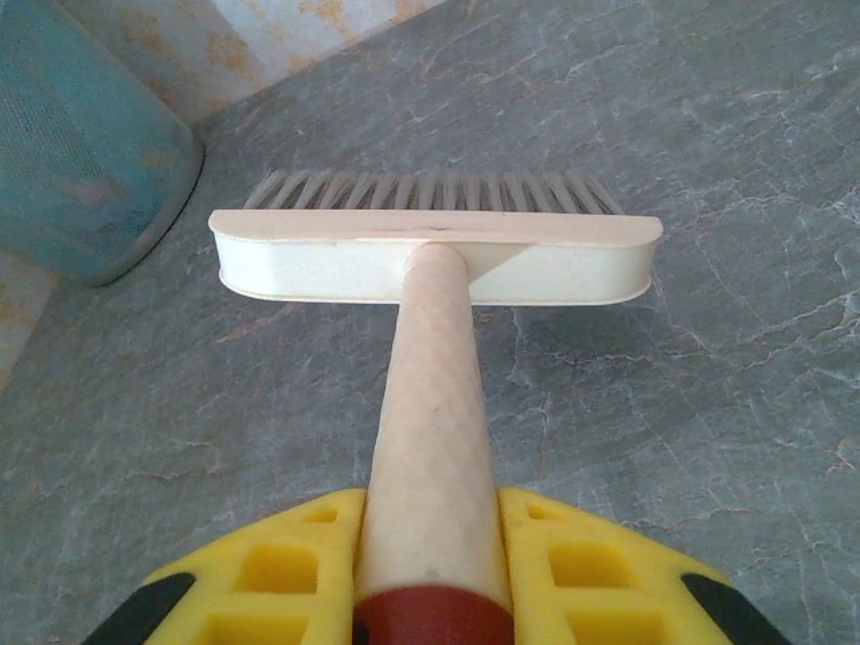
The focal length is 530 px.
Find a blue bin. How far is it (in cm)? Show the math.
Position in the image: (100, 164)
Edge pixels: (101, 46), (101, 284)
Apparent span = 284 - 46 = 238 px
Actual span ≈ 22.9 cm
Distance from the camera = focal length × actual span / apparent span = 530 × 22.9 / 238 = 51.0 cm
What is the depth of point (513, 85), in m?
0.359
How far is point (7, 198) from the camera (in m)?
0.440
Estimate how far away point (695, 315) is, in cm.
22.5
